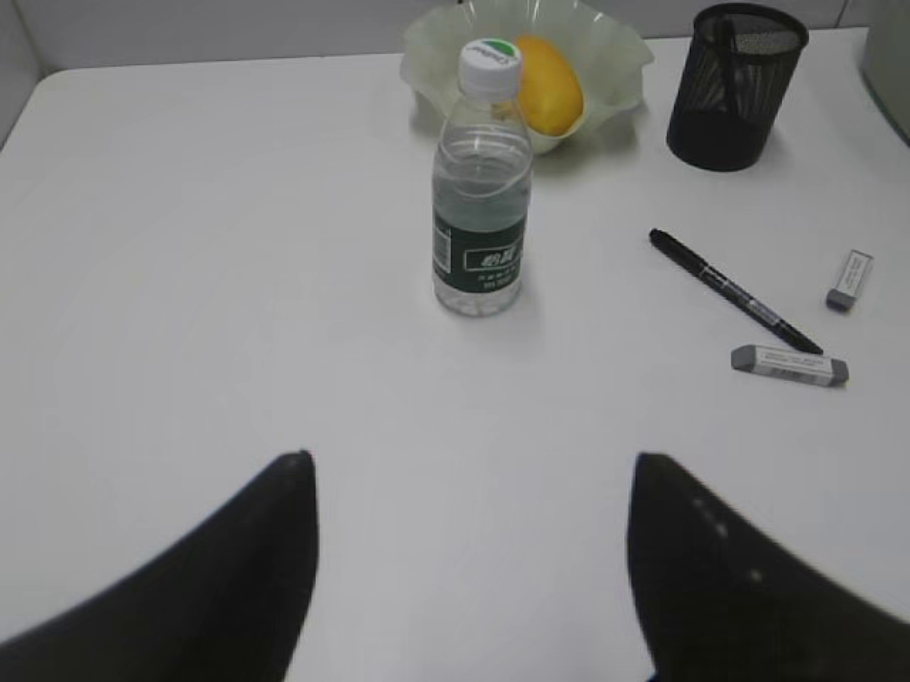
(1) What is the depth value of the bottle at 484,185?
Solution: About 38.3 centimetres from the camera.
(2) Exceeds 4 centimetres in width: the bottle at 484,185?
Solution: yes
